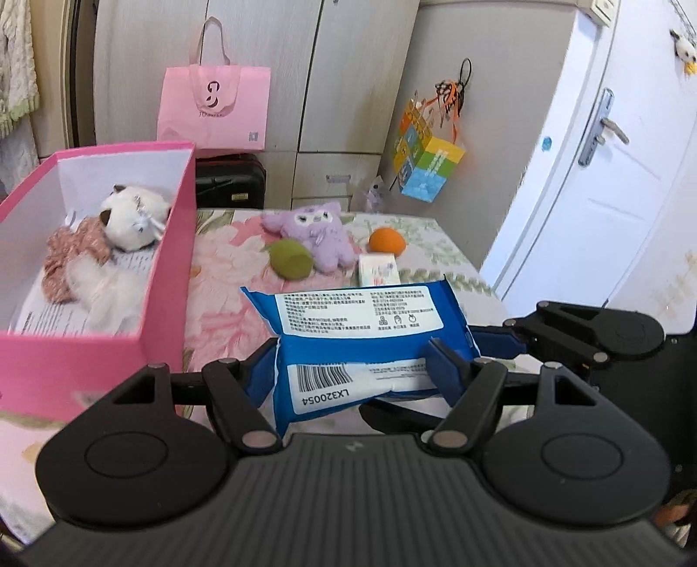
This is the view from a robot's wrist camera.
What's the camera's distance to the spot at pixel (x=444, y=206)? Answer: It's about 0.92 metres away.
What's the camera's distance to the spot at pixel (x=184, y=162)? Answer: It's about 0.33 metres away.
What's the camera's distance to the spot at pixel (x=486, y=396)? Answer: It's about 0.08 metres away.
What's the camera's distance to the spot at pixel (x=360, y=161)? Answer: It's about 1.21 metres away.
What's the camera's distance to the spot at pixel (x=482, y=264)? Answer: It's about 0.80 metres away.
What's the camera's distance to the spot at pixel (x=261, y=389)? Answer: It's about 0.11 metres away.
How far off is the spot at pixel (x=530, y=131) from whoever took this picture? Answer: Close to 0.60 metres.
